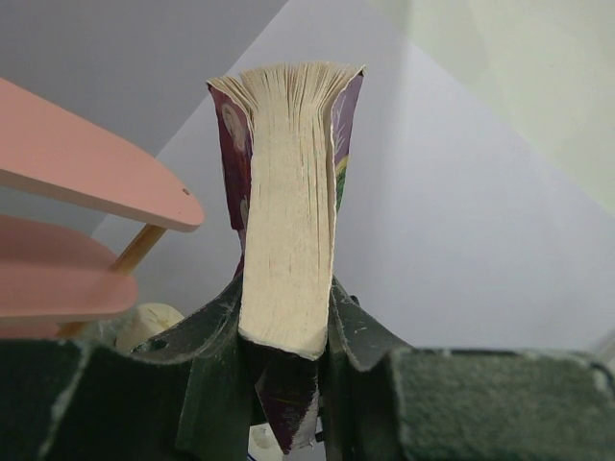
Checking: how far is the spot at (528,264) from my camera right now? Roughly is fine.
78 cm

Which of the shelf located at (67,173) and the spot at (553,200) is at the greater distance from the camera?
The spot at (553,200)

In this picture, how far from the camera is the spot at (273,33)? Roughly is fine.
87 cm

